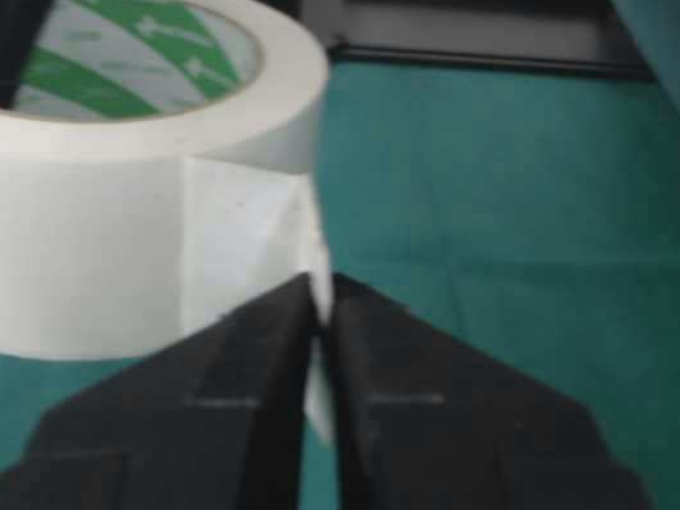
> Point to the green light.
I can't spot any green light.
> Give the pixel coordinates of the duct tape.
(x=71, y=238)
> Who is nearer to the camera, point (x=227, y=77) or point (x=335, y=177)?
Point (x=227, y=77).
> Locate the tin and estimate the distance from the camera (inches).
I can't spot any tin.
